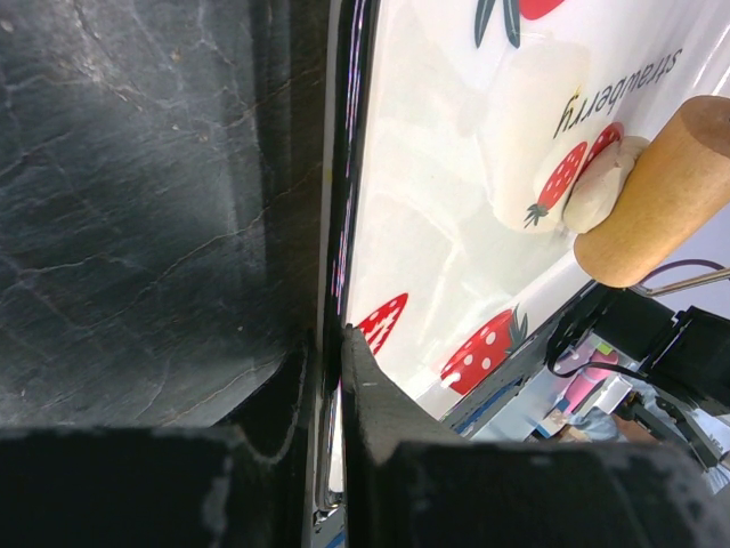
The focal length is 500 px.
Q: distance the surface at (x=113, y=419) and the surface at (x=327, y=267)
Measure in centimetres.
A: 6.1 centimeters
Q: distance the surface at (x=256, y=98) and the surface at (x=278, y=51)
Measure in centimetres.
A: 0.9 centimeters
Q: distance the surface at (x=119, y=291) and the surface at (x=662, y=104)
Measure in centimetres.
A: 28.5 centimeters
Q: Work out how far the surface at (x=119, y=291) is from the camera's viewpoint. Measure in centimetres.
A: 9.0 centimeters
